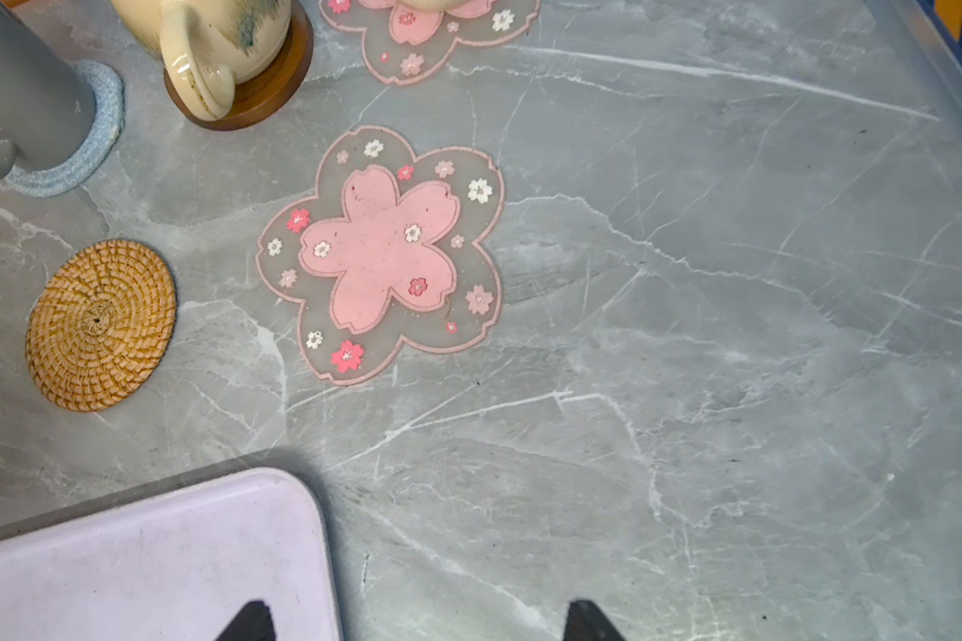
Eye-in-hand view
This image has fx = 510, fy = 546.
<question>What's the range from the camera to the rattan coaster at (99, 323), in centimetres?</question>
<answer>Somewhere near 32.6 centimetres.</answer>
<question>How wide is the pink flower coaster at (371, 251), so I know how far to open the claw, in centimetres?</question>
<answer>Close to 14.6 centimetres.</answer>
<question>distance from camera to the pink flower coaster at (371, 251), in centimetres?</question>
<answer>Roughly 30.3 centimetres from the viewpoint.</answer>
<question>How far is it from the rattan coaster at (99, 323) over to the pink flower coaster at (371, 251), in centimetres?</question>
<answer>My estimate is 18.2 centimetres.</answer>
